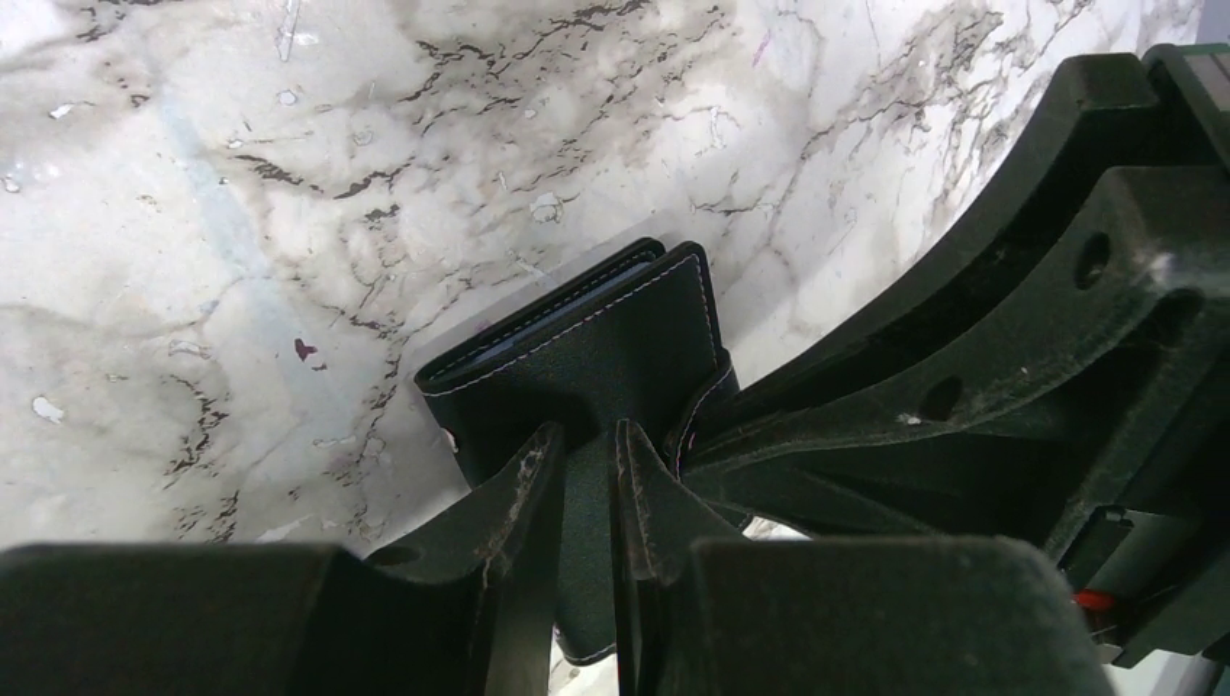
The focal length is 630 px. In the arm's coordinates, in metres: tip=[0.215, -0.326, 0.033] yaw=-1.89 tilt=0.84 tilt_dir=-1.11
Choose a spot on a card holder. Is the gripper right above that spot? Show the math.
Card holder: at (608, 354)
Spot straight below the gripper: (542, 407)
Offset right in the picture ~ 0.010 m
Offset up in the picture ~ 0.017 m
Picture right, in the arm's axes = (cos(yaw), sin(yaw)) = (cos(-1.89), sin(-1.89)) = (-0.314, -0.949)
Picture up, in the arm's axes = (-sin(yaw), cos(yaw)) = (0.949, -0.314)
Move = offset right * picture right + offset up * picture up = 0.010 * (-0.314, -0.949) + 0.017 * (0.949, -0.314) = (0.013, -0.015) m
Target = tip + move = (0.215, -0.326) + (0.013, -0.015) = (0.228, -0.341) m
Length of the move = sqrt(0.013**2 + (-0.015)**2) = 0.01985 m
Lined up (within 0.02 m)? 0.01985 < 0.02, so yes
